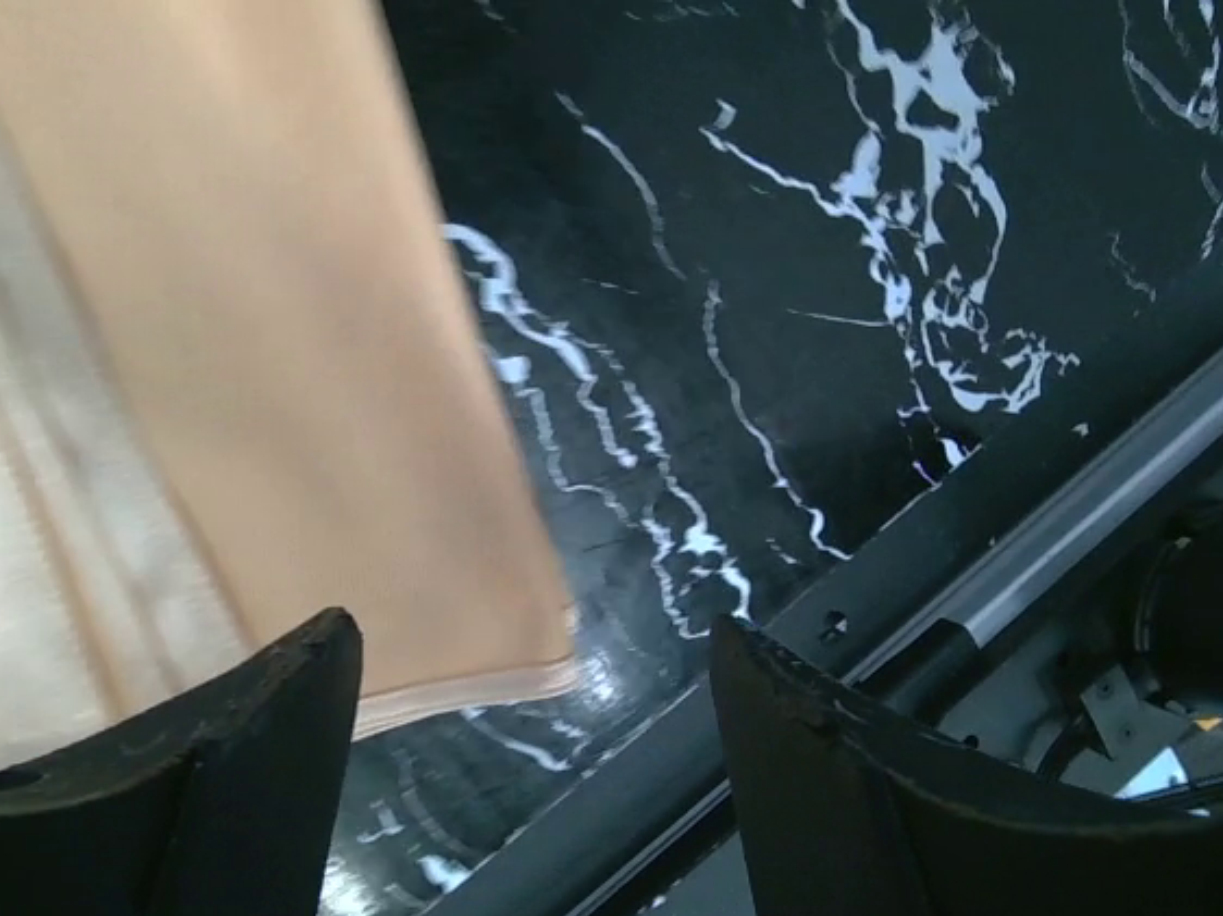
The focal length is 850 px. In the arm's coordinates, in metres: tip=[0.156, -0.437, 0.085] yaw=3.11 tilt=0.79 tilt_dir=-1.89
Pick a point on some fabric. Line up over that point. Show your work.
Fabric: pixel (153, 273)
Where the gripper would land: (480, 584)
Offset right in the picture ≈ -0.071 m
Offset up in the picture ≈ 0.071 m
Picture right, in the arm's axes = (cos(yaw), sin(yaw)) = (cos(3.11), sin(3.11)) = (-1.000, 0.032)
Picture up, in the arm's axes = (-sin(yaw), cos(yaw)) = (-0.032, -1.000)
Move = offset right × picture right + offset up × picture up = -0.071 × (-1.000, 0.032) + 0.071 × (-0.032, -1.000) = (0.069, -0.073) m
Goal = tip + move = (0.156, -0.437) + (0.069, -0.073) = (0.225, -0.510) m
Distance to move = √(0.069² + (-0.073)²) = 0.100 m
Lined up to begin with (within 0.02 m)? 0.100 ≥ 0.02, so no
